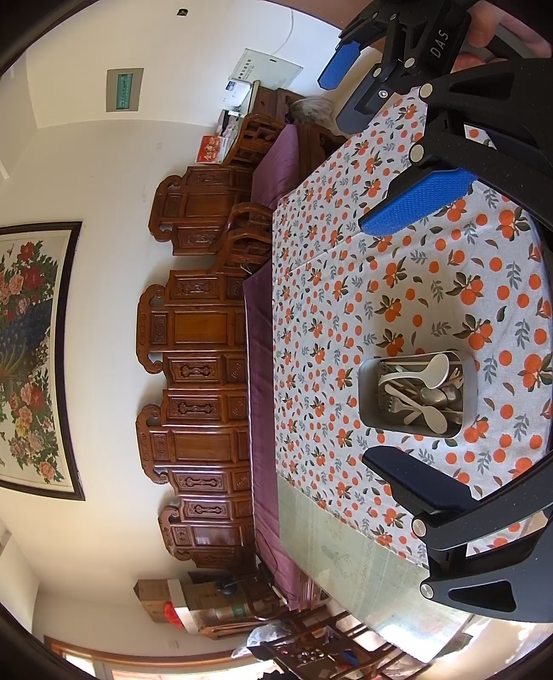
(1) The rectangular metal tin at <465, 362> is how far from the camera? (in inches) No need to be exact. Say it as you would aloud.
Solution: eleven inches
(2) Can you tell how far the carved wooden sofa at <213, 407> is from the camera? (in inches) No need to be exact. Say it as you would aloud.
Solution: fifty-seven inches
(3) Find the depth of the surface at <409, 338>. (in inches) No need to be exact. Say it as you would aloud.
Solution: seventeen inches
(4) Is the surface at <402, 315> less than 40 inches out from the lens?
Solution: yes
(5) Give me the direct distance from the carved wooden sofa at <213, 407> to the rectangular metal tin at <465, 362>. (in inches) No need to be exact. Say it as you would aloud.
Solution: fifty-five inches
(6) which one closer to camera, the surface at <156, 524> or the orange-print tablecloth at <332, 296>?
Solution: the orange-print tablecloth at <332, 296>
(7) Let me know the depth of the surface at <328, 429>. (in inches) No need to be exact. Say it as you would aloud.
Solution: twenty-five inches
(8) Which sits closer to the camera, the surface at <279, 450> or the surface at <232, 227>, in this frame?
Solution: the surface at <279, 450>
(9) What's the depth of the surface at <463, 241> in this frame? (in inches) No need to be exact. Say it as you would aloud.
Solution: thirteen inches
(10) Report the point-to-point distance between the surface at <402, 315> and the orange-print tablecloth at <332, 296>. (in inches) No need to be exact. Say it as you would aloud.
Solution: nine inches
